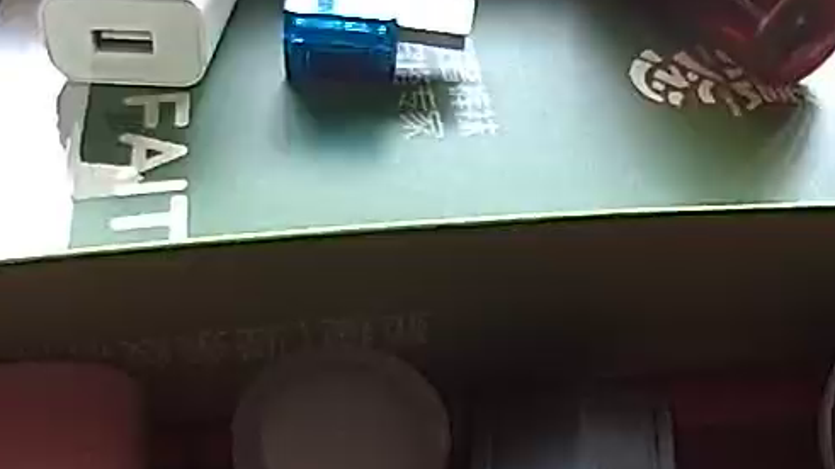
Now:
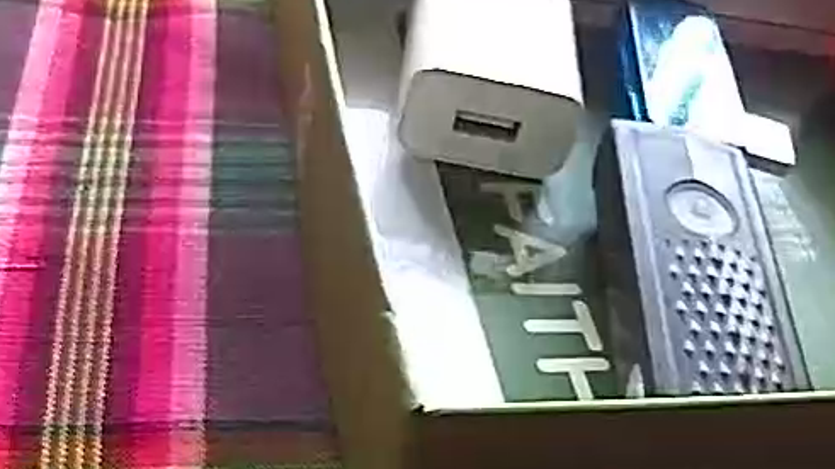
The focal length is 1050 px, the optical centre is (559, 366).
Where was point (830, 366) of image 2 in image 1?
hidden
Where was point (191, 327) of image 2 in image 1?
out of view
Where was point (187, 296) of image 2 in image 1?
out of view
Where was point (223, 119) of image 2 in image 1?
out of view
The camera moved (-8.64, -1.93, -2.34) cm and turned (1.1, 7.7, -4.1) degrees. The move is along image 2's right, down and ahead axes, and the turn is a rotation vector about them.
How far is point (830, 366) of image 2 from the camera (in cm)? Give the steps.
Match in image 1: hidden, so can't triangulate
Estimated depth: about 19.2 cm
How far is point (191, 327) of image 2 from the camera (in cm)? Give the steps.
Match in image 1: out of view, so can't triangulate
Estimated depth: about 15.7 cm
